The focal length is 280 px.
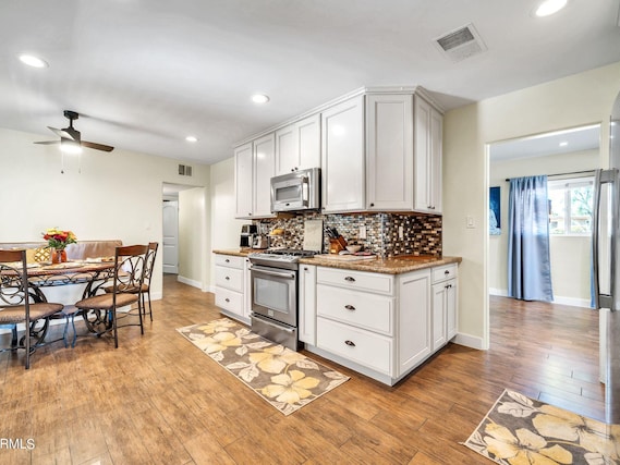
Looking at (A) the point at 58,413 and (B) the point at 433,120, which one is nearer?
(A) the point at 58,413

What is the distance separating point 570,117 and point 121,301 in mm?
4505

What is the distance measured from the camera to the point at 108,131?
363 centimetres

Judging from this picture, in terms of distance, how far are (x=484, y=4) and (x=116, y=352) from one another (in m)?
3.93

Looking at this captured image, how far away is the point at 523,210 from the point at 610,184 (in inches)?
174

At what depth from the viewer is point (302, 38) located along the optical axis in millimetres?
1929

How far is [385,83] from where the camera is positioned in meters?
2.54

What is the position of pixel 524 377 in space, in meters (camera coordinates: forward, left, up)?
(2.29, -1.70, -1.15)

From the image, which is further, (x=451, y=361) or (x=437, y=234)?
(x=437, y=234)

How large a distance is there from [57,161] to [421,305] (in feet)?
16.5

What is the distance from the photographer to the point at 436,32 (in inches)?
74.2

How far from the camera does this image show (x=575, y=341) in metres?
3.02

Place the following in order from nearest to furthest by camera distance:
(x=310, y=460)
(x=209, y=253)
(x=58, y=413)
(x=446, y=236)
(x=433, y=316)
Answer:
(x=310, y=460) → (x=58, y=413) → (x=433, y=316) → (x=446, y=236) → (x=209, y=253)

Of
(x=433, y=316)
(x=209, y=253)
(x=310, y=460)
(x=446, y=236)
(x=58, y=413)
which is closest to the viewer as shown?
(x=310, y=460)

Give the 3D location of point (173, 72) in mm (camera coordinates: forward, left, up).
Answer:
(2286, 1112, 1303)

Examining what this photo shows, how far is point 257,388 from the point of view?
81.9 inches

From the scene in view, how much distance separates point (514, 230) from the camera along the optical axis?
4848 mm

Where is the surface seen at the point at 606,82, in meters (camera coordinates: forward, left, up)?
(2.26, -2.31, 1.17)

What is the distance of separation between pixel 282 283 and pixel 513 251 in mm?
4234

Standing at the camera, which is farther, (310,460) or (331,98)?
(331,98)

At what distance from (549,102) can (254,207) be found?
3.27m

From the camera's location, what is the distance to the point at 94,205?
13.9ft

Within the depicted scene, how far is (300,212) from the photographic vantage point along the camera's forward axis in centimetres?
369
